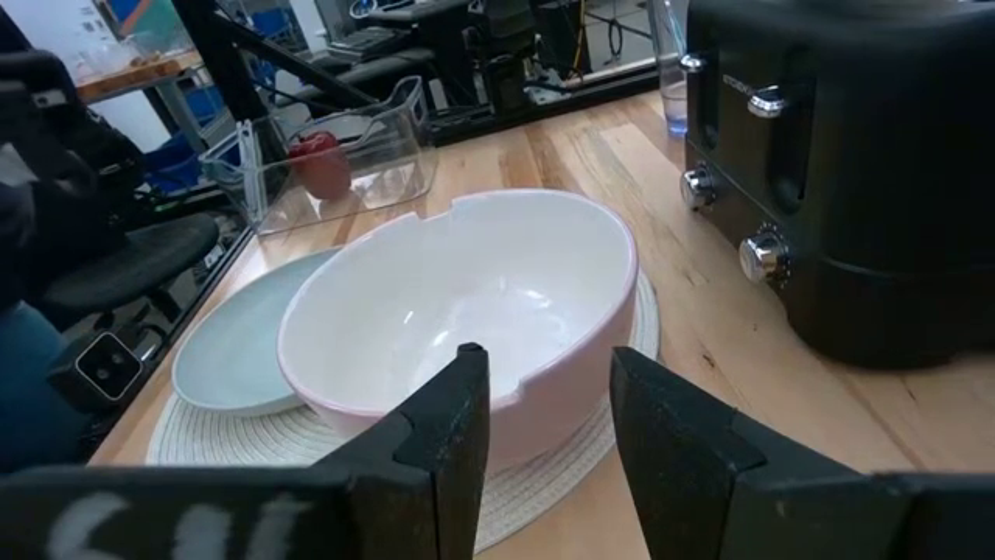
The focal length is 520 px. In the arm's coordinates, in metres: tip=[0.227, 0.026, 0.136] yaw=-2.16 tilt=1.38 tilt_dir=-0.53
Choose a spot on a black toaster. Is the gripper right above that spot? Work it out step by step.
Black toaster: pixel (848, 171)
Spot straight below the gripper: below the picture
Gap right in the picture: about 0.133 m
Gap up in the picture: about 0.130 m
Picture right, in the arm's axes = (cos(yaw), sin(yaw)) = (cos(-2.16), sin(-2.16)) = (-0.556, -0.831)
Picture up, in the arm's axes = (-sin(yaw), cos(yaw)) = (0.831, -0.556)
Move = gap right * picture right + gap up * picture up = 0.133 * (-0.556, -0.831) + 0.130 * (0.831, -0.556) = (0.034, -0.183) m
New position = tip + move = (0.227, 0.026) + (0.034, -0.183) = (0.261, -0.157) m
Distance to move = sqrt(0.034^2 + (-0.183)^2) = 0.186 m
Lined up (within 0.02 m)? 0.186 >= 0.02, so no
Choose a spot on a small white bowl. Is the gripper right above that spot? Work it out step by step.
Small white bowl: pixel (465, 318)
Spot straight below the gripper: below the picture
Gap right in the picture: about -0.067 m
Gap up in the picture: about 0.201 m
Picture right, in the arm's axes = (cos(yaw), sin(yaw)) = (cos(-2.16), sin(-2.16)) = (-0.556, -0.831)
Picture up, in the arm's axes = (-sin(yaw), cos(yaw)) = (0.831, -0.556)
Move = gap right * picture right + gap up * picture up = -0.067 * (-0.556, -0.831) + 0.201 * (0.831, -0.556) = (0.204, -0.056) m
New position = tip + move = (0.227, 0.026) + (0.204, -0.056) = (0.431, -0.030) m
Distance to move = sqrt(0.204^2 + (-0.056)^2) = 0.212 m
Lined up (within 0.02 m)? 0.212 >= 0.02, so no
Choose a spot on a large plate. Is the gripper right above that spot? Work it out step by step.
Large plate: pixel (233, 350)
Spot straight below the gripper: below the picture
Gap right in the picture: about -0.272 m
Gap up in the picture: about 0.244 m
Picture right, in the arm's axes = (cos(yaw), sin(yaw)) = (cos(-2.16), sin(-2.16)) = (-0.556, -0.831)
Picture up, in the arm's axes = (-sin(yaw), cos(yaw)) = (0.831, -0.556)
Move = gap right * picture right + gap up * picture up = -0.272 * (-0.556, -0.831) + 0.244 * (0.831, -0.556) = (0.354, 0.090) m
New position = tip + move = (0.227, 0.026) + (0.354, 0.090) = (0.581, 0.116) m
Distance to move = sqrt(0.354^2 + 0.090^2) = 0.365 m
Lined up (within 0.02 m)? 0.365 >= 0.02, so no
